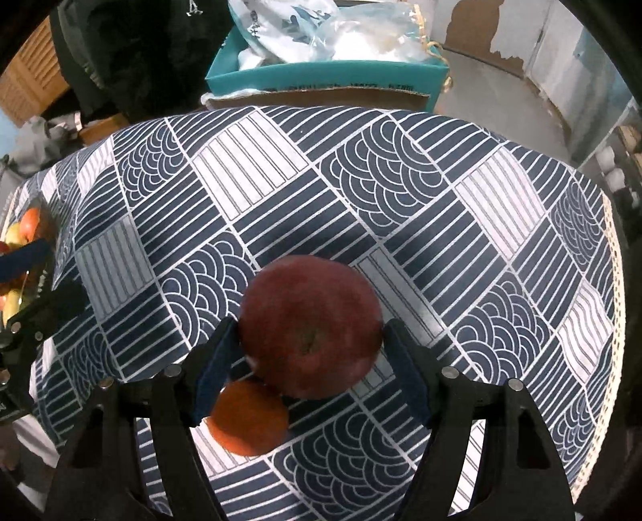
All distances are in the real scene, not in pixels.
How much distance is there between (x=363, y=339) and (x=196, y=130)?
0.214m

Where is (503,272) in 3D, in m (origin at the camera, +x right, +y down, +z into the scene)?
(0.143, 0.010, 0.142)

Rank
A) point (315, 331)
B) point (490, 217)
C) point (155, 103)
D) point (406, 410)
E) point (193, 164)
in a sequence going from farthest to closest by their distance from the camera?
point (155, 103) > point (193, 164) > point (490, 217) > point (406, 410) > point (315, 331)

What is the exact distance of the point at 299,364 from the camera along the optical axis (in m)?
0.092

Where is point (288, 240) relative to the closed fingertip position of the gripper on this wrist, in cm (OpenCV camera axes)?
(-1.6, -4.9, 3.7)

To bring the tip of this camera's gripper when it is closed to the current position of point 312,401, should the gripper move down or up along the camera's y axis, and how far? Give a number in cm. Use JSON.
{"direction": "down", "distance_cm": 5.2}

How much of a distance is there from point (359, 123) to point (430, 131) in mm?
57

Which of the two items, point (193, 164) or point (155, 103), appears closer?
point (193, 164)

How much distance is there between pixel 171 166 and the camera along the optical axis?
0.186 metres

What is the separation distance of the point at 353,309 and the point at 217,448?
139 millimetres

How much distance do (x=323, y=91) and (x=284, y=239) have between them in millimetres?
258

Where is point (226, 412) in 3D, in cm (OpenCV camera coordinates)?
(-4.2, 7.7, 10.2)

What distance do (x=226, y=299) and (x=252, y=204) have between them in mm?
70

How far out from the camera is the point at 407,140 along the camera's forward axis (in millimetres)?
161

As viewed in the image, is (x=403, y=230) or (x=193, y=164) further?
(x=193, y=164)

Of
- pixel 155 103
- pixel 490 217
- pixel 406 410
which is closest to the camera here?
pixel 406 410

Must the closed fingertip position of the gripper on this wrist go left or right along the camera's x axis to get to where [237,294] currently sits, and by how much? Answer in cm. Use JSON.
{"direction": "left", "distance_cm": 5.0}

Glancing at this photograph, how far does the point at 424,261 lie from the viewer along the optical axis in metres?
0.153

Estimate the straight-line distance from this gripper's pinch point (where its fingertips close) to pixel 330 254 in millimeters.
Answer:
52

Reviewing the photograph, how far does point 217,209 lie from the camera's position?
6.90 inches

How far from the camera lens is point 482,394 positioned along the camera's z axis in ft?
0.201

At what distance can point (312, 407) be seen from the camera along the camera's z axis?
134 millimetres

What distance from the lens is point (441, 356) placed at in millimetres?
135

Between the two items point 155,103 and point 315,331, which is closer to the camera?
point 315,331

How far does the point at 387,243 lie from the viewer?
0.521 ft

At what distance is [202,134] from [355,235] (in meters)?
0.157

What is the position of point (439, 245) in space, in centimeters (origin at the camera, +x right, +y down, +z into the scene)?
(8.9, -1.0, 15.4)
